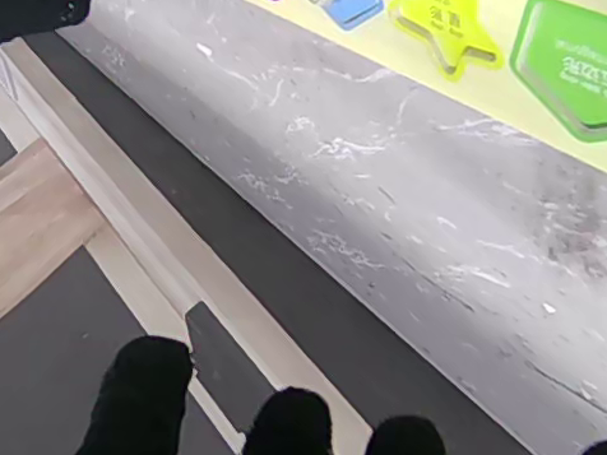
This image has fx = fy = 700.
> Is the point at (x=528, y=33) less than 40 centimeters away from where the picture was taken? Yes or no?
yes
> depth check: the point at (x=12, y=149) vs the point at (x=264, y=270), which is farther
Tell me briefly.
The point at (x=12, y=149).
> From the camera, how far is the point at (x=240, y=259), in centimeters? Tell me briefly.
About 65.5 centimeters from the camera.
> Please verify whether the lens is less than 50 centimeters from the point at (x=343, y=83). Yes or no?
yes
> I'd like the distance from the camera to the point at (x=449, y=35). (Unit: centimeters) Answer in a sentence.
Its depth is about 25.9 centimeters.
